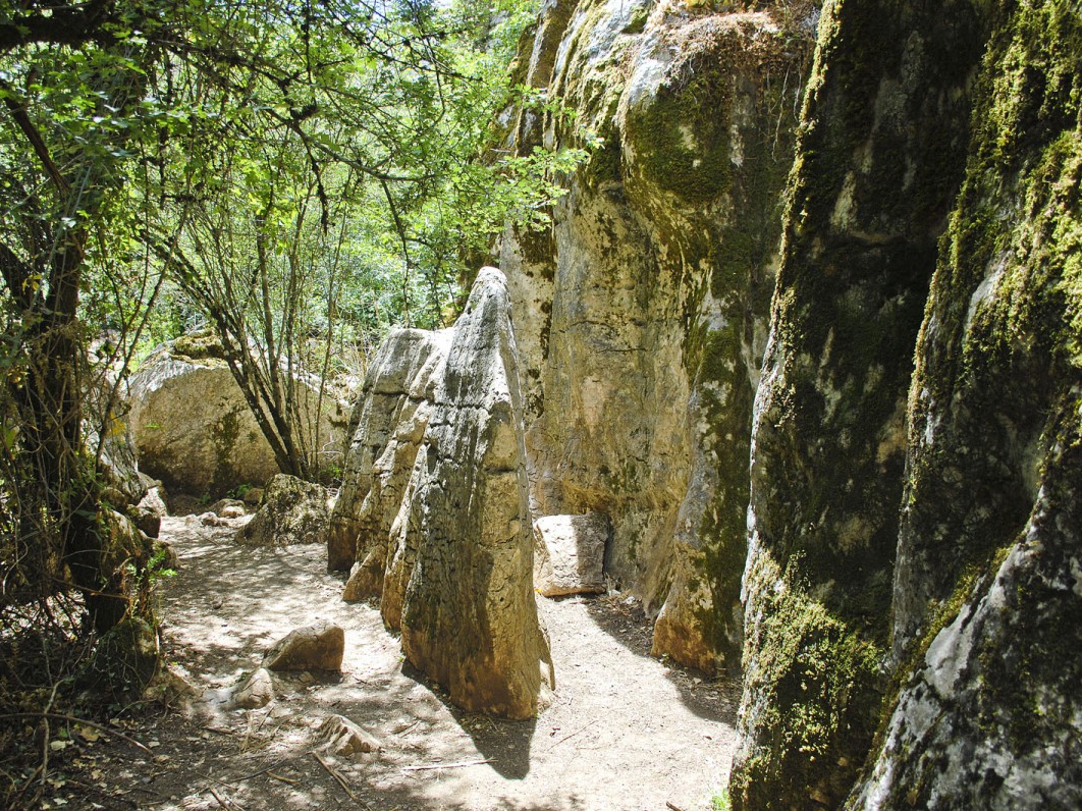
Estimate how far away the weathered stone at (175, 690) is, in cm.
451.0
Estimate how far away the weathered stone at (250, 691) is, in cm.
466.4
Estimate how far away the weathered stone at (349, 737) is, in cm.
419.1
